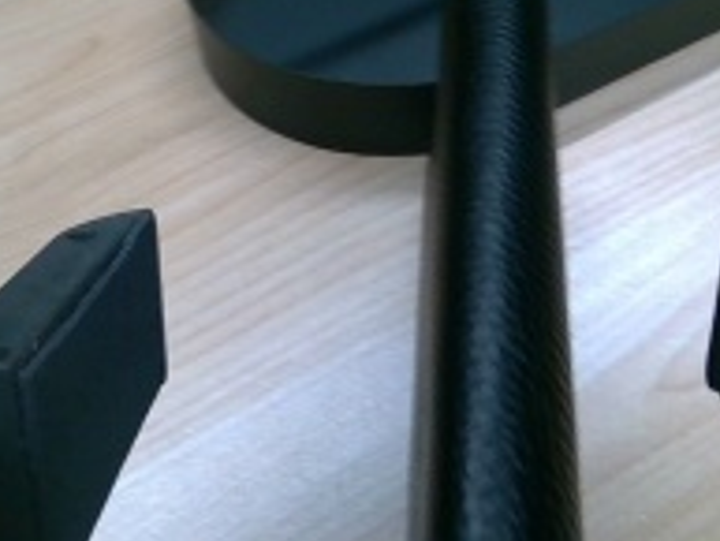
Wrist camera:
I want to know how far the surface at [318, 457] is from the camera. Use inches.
8.0

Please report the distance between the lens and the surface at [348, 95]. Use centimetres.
23.8

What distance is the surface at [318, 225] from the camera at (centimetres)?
24.5

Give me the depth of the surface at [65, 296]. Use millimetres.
78

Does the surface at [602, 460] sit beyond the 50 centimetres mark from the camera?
Nope.

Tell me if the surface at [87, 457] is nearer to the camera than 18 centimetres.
Yep.

